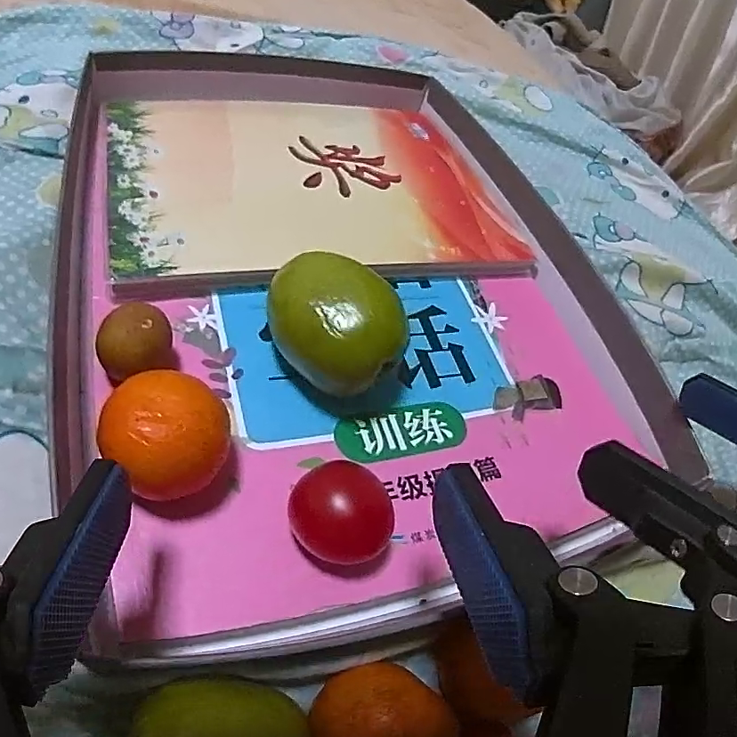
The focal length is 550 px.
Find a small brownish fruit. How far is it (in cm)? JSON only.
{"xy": [134, 338], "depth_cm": 16.5}
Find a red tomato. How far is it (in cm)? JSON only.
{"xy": [341, 512], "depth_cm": 14.1}
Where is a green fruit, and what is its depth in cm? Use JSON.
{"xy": [339, 320], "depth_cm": 17.2}
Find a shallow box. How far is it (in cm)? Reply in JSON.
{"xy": [65, 254], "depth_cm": 18.0}
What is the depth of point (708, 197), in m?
1.103
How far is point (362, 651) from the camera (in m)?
0.127
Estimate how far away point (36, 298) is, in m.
0.189
